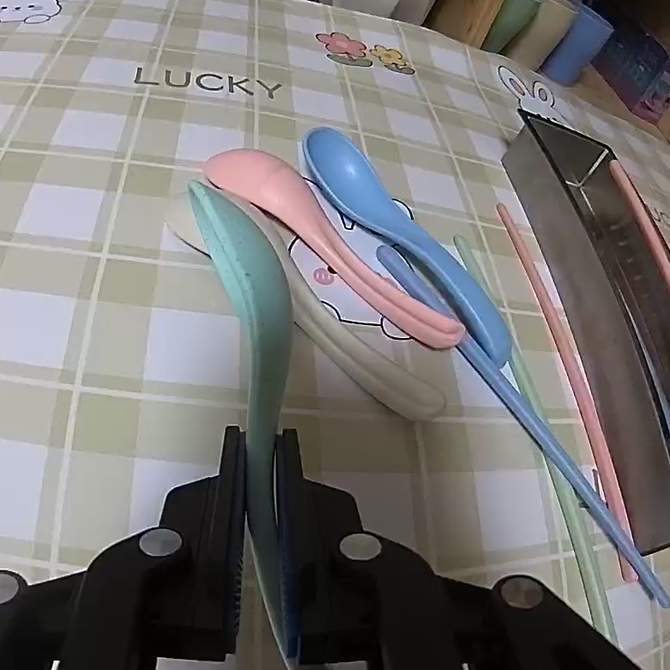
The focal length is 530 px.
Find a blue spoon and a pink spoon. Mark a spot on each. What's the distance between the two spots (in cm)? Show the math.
Blue spoon: pixel (340, 167), depth ≈ 25.7 cm
Pink spoon: pixel (254, 175), depth ≈ 23.7 cm
Gap in the image plane ≈ 4.4 cm
Depth gap = 25.7 - 23.7 = 2.0 cm
Distance = sqrt(gap in the image plane^2 + depth gap^2) = sqrt(4.4^2 + 2.0^2) = 4.8 cm
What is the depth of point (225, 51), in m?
0.333
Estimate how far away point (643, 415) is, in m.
0.190
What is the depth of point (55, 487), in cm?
15.7
